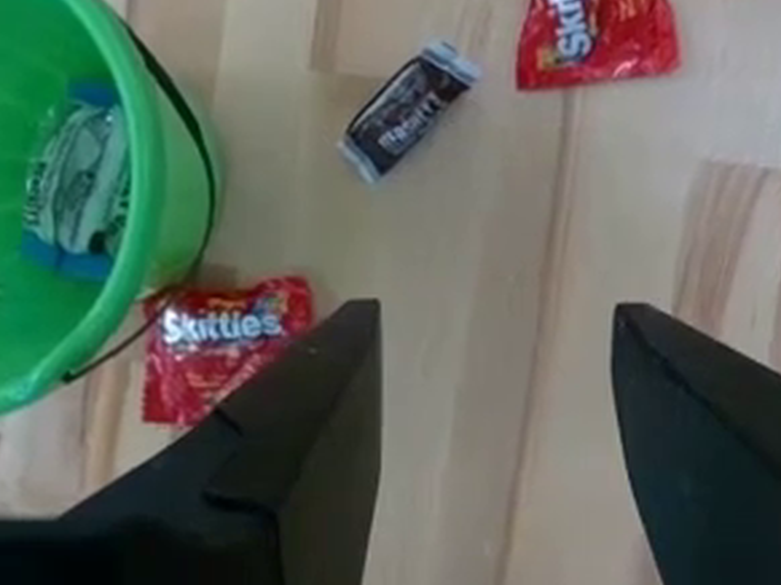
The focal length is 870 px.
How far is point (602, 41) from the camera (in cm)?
37.3
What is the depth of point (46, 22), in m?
0.349
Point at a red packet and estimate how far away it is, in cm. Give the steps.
Position in the image: (218, 336)
Opposite edges: (142, 388), (280, 277)
Span in pixels = √((280 - 142)² + (388 - 277)²) = 177 px
Physical span ≈ 8.6 cm
Depth = focal length × physical span / span in pixels = 870 × 8.6 / 177 = 42.3 cm
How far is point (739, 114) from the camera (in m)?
0.372
